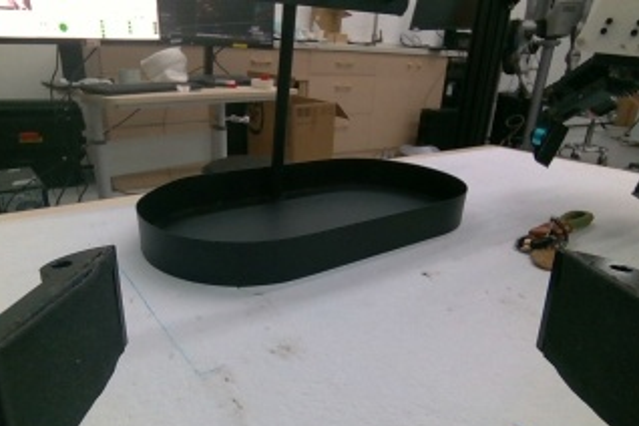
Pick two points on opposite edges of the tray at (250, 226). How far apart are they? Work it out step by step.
Actual span ≈ 25.8 cm
Opposite edges: (140, 240), (463, 202)
Span in pixels = √((463 - 140)² + (240 - 202)²) = 325 px
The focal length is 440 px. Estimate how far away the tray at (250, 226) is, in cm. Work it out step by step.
Depth = focal length × actual span / span in pixels = 440 × 25.8 / 325 = 34.9 cm
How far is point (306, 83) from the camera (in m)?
2.62
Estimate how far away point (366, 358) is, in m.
0.21
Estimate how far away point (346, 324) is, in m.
0.24
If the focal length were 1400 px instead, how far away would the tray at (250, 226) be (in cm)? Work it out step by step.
Depth = focal length × actual span / span in pixels = 1400 × 25.8 / 325 = 111.1 cm
